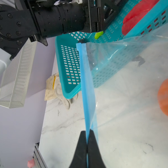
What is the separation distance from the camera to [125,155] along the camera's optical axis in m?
0.21

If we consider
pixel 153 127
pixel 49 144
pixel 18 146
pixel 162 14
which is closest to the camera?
pixel 162 14

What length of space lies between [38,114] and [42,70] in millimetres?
266

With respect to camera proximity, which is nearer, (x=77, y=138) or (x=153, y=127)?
(x=153, y=127)

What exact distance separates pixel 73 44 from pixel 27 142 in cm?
60.7

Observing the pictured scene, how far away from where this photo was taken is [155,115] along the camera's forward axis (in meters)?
0.18

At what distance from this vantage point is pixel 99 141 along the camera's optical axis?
10.28 inches

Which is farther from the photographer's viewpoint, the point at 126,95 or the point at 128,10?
the point at 128,10

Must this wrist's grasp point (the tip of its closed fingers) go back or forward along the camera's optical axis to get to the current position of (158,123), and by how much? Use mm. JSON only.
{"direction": "forward", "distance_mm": 76}

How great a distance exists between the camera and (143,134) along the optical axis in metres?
0.19

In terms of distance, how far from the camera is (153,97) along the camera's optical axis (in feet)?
0.60

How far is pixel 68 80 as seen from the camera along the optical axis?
262 millimetres

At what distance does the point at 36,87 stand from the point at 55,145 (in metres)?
0.34

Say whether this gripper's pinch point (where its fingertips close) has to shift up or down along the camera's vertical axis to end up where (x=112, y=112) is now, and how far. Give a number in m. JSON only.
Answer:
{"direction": "down", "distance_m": 0.022}

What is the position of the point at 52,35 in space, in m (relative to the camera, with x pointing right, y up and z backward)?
(-0.069, 0.099, -0.204)

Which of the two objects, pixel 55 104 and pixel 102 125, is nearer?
pixel 102 125

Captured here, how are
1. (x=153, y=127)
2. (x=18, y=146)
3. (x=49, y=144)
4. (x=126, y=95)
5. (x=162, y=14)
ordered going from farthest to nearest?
(x=18, y=146)
(x=49, y=144)
(x=126, y=95)
(x=153, y=127)
(x=162, y=14)

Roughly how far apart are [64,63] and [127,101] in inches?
8.17

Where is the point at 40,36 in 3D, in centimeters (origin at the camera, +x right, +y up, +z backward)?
(-8.8, 9.1, -19.2)

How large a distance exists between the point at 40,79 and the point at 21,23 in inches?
19.60

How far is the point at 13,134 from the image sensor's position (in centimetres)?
54.4

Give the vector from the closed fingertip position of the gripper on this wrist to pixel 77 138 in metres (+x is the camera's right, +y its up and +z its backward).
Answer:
(-0.023, -0.128, -0.235)

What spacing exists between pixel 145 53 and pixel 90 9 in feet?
0.49

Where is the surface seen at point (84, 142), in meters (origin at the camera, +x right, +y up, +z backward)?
(0.001, -0.044, -0.077)

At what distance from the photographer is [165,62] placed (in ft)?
0.58

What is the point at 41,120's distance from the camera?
0.64 metres

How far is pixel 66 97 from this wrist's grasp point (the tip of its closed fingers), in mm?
140
